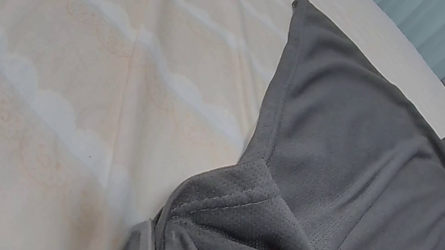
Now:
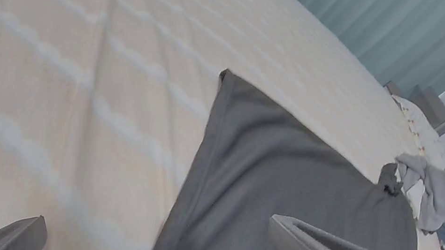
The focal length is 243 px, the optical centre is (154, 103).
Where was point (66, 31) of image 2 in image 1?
out of view
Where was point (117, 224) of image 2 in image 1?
[195, 85]
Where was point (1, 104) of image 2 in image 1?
out of view
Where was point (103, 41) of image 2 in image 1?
out of view
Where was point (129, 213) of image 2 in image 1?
[207, 80]
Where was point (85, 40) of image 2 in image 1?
out of view
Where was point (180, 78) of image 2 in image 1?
out of view
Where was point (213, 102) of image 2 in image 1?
[280, 21]
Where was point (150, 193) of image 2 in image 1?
[228, 69]
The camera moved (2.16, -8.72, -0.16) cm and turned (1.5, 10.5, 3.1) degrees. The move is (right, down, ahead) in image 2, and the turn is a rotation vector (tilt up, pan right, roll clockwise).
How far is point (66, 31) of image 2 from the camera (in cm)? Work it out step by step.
Match in image 1: out of view, so can't triangulate
Estimated depth: about 22.5 cm
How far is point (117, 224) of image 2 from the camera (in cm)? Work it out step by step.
Match in image 1: (195, 85)
Lens distortion: too large to triangulate
Estimated depth: about 14.9 cm
